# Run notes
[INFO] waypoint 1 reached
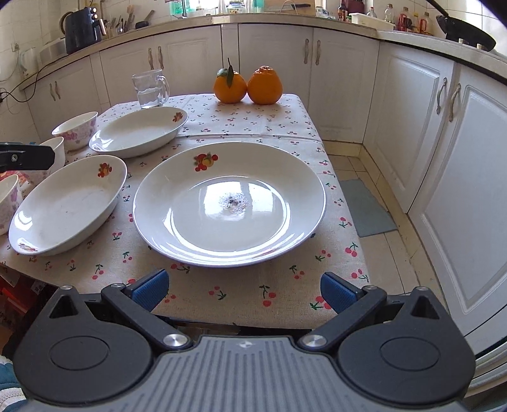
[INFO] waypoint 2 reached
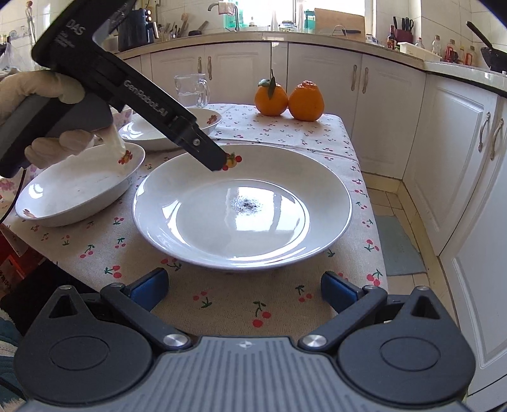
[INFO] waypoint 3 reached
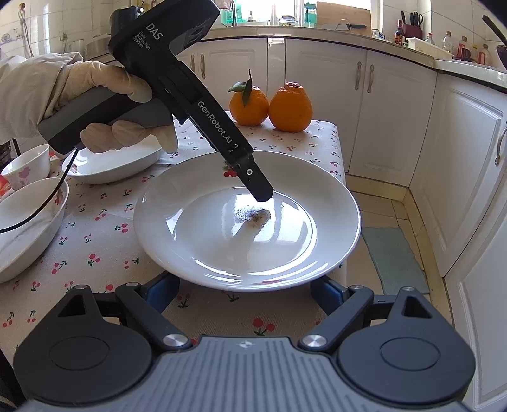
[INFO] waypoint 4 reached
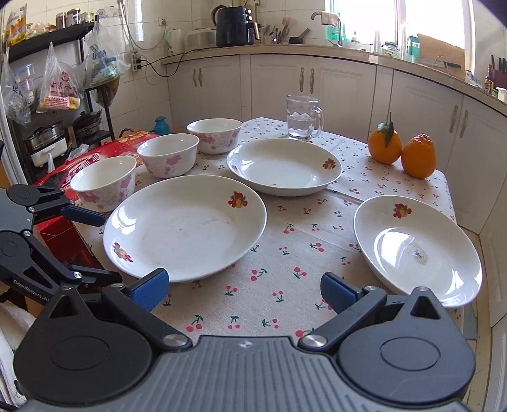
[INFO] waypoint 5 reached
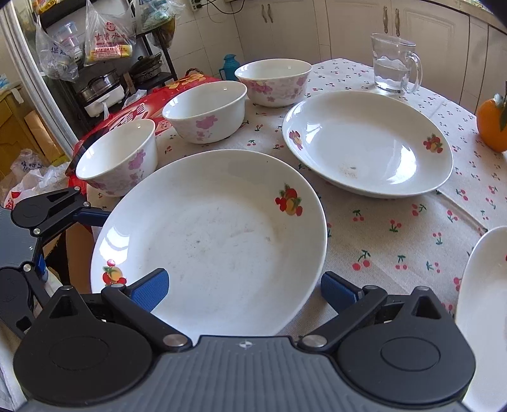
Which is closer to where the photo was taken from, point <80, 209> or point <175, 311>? Point <175, 311>
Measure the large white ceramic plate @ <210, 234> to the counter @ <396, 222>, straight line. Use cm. Approximately 15.7 cm
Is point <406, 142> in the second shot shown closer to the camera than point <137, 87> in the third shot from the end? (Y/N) N
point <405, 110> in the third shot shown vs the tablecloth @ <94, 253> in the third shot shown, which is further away Point <405, 110> in the third shot shown
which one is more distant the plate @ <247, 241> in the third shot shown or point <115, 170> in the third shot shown Point <115, 170> in the third shot shown
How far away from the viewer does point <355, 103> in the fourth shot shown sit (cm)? Approximately 101.3 cm
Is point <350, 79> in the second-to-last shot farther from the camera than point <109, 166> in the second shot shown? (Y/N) Y
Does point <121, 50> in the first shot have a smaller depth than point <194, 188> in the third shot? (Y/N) N
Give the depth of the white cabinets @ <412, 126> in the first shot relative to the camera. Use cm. Approximately 74.9 cm
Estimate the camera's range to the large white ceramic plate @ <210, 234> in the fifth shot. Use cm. Approximately 19.2 cm
